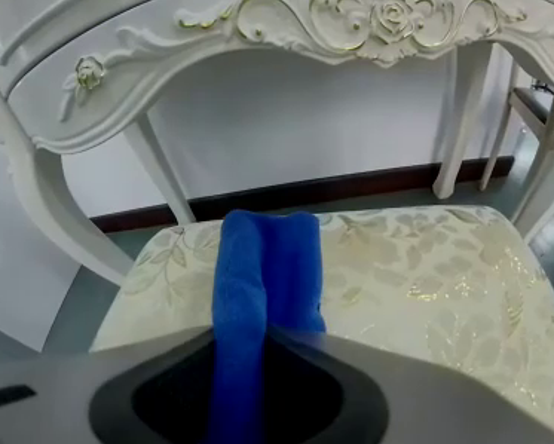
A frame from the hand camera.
Is it point x=364, y=144 or point x=216, y=314 that's farther from the camera?

Point x=364, y=144 is farther.

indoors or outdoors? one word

Indoors

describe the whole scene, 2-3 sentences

A blue cloth is at the gripper, above a cream seat with a leafy pattern. Behind it is an ornate white table with carved flowers and gold accents, against a pale wall with a dark baseboard. Part of another chair shows at the right edge.

Report the depth value at the cloth at x=265, y=260. Measure in mm.

115 millimetres from the camera.

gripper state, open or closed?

Closed on the blue cloth

Calculate the distance from the seat at x=444, y=288 to the cloth at x=265, y=260. Measure in mm.

I'd say 106 millimetres.

Work out how far the seat at x=444, y=288 is from the camera's viewpoint. Measure in mm.

Roughly 116 millimetres from the viewpoint.

